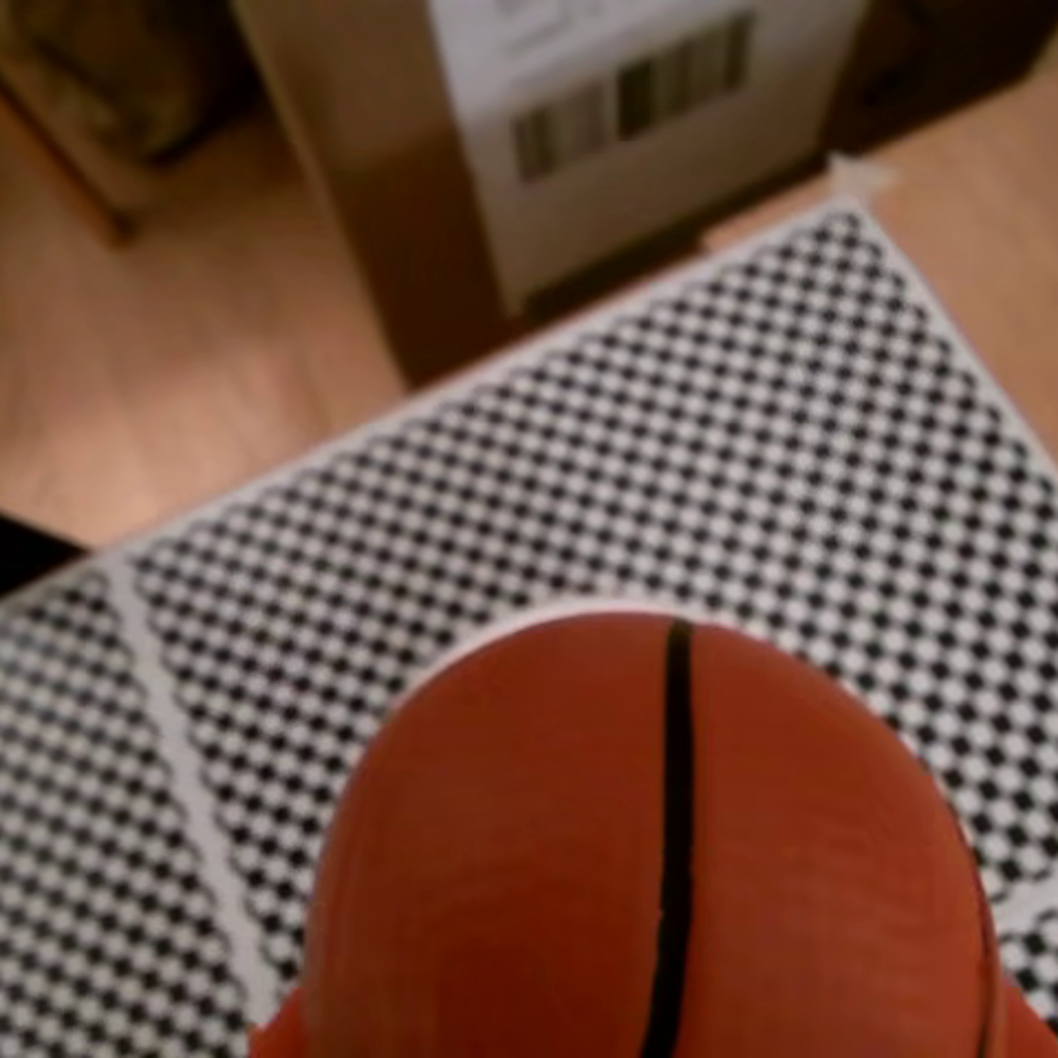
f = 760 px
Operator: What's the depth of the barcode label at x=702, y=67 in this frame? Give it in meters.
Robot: 0.35 meters.
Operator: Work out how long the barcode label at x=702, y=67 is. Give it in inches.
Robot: 5 inches.
